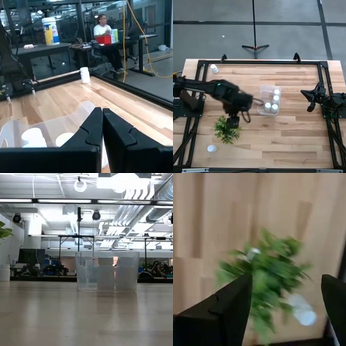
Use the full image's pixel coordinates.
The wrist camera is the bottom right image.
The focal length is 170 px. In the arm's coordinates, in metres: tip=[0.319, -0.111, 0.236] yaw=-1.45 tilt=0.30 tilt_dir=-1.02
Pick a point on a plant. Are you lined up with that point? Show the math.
Plant: pixel (262, 273)
Spot straight below the gripper: (246, 236)
Error right in the picture ~ 0.004 m
Error up in the picture ~ -0.032 m
Picture right, in the arm's axes = (cos(yaw), sin(yaw)) = (cos(-1.45), sin(-1.45)) = (0.121, -0.993)
Picture up, in the arm's axes = (-sin(yaw), cos(yaw)) = (0.993, 0.121)
Move = error right * picture right + error up * picture up = 0.004 * (0.121, -0.993) + (-0.032) * (0.993, 0.121) = (-0.031, -0.008) m
New position = tip + move = (0.319, -0.111) + (-0.031, -0.008) = (0.288, -0.119) m
Distance to move = sqrt((-0.031)**2 + (-0.008)**2) = 0.032 m
Lined up (within 0.02 m)? 0.032 >= 0.02, so no
